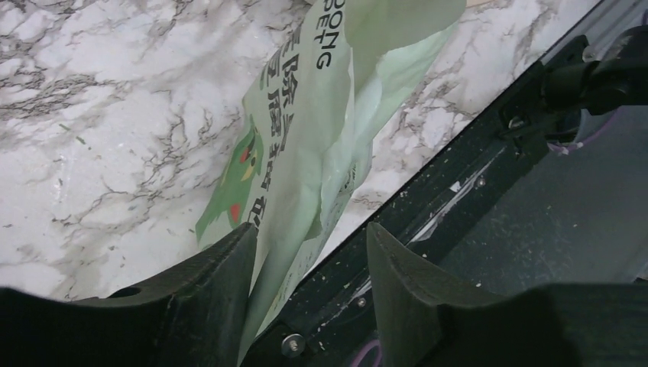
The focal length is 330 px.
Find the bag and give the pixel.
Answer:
(306, 145)

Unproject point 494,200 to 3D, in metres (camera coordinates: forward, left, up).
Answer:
(0.491, -0.249, -0.020)

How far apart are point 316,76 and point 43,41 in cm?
29.0

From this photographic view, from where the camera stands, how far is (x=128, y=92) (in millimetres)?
307

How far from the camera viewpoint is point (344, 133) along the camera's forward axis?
12.2 cm

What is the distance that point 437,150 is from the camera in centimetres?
44.4

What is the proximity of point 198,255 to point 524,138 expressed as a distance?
0.53 metres

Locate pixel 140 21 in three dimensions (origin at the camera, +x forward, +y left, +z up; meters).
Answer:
(0.302, 0.172, 0.153)

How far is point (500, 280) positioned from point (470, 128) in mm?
251

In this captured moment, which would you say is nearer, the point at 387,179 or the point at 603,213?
the point at 387,179

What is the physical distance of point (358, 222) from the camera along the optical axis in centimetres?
41.6

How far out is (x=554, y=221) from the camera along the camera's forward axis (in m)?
0.55

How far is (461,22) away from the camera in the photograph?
428 millimetres

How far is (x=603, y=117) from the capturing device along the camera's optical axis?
556mm

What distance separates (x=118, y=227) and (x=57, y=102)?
123 millimetres

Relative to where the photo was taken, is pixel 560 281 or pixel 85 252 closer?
pixel 85 252

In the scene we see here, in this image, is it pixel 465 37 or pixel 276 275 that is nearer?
pixel 276 275

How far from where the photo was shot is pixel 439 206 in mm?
457
